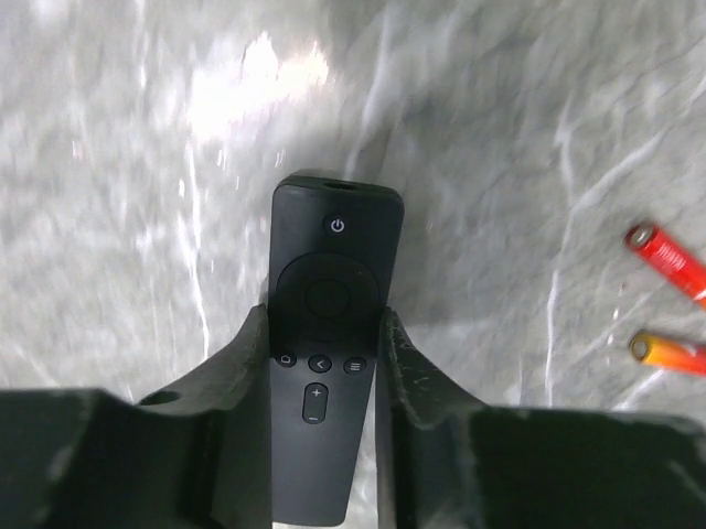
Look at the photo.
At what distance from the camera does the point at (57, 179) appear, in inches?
~5 inches
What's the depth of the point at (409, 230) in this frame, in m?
~0.14 metres
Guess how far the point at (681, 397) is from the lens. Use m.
~0.16 metres
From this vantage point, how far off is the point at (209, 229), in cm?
~14 centimetres
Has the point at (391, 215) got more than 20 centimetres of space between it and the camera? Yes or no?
no
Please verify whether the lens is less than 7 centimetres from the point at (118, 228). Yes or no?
no
